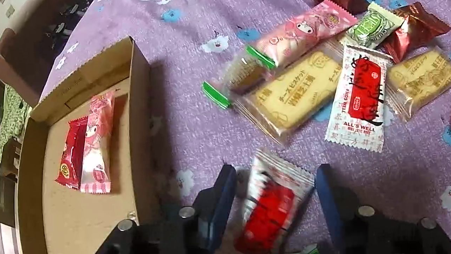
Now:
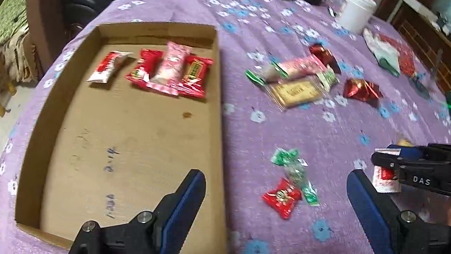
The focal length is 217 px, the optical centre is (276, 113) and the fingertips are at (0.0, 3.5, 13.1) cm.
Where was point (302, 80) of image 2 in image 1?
[308, 56]
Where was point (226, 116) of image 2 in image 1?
[185, 202]
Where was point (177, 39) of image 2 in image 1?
[101, 81]
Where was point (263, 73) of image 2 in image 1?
[231, 75]
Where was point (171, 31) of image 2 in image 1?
[88, 77]
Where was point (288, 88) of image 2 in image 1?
[282, 89]
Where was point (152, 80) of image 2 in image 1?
[81, 177]
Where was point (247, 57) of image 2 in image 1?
[201, 54]
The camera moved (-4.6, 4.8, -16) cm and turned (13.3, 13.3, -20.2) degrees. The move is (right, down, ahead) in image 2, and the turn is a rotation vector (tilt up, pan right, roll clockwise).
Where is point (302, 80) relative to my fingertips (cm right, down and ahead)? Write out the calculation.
Match in image 1: (308, 56)
Lens distortion: small
Corrected for the turn = (308, 56) rotated by (-13.3, -13.3, 20.2) degrees = (266, 112)
Shift in x = 266 - 302 = -36 px
Pixels from centre = 266 - 276 = -10 px
Depth = (focal length * move right - pixels from centre * move ahead) / shift = (217 * (-4.6) - (-10) * (-16)) / (-36) = (-998.2 - 160) / (-36) = -1158.2 / (-36) = 32.2 cm
Right of the camera = (x - centre x) * depth / focal length = (302 - 276) * 32.2 / 217 = 3.9 cm
Down from the camera = (y - centre y) * depth / focal length = (80 - 113) * 32.2 / 217 = -4.9 cm
From the fingertips = (right, down, depth) - fingertips = (3.9, -4.9, 32.2) - (0.0, 3.5, 13.1) = (3.9, -8.4, 19.1) cm
If I closed now, would that point be between the fingertips? no
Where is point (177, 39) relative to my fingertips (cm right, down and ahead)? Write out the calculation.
Match in image 1: (101, 81)
Lens distortion: too large to triangulate
Depth by eye ~ 29.3 cm
Right of the camera ~ -15.1 cm
Down from the camera ~ -11.3 cm
From the fingertips = (right, down, depth) - fingertips = (-15.1, -11.3, 29.3) - (0.0, 3.5, 13.1) = (-15.1, -14.8, 16.2) cm
If I closed now, would that point be between the fingertips? no
